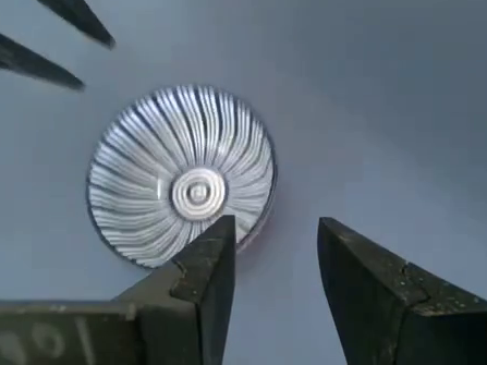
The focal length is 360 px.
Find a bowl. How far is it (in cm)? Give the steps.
Position in the image: (181, 178)
Endpoints: (87, 192), (274, 154)
Apparent span = sqrt((274 - 87)**2 + (192 - 154)**2) = 191 px
Physical span ~ 12.4 cm
Depth = focal length * physical span / apparent span = 360 * 12.4 / 191 = 23.4 cm
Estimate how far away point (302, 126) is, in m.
0.26
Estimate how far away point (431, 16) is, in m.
0.28
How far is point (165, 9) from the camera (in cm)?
34.5
